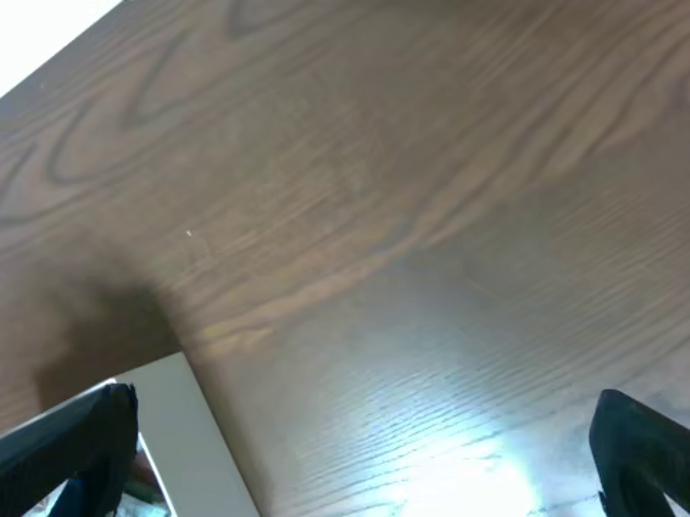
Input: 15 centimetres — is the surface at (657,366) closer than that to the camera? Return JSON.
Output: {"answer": false}
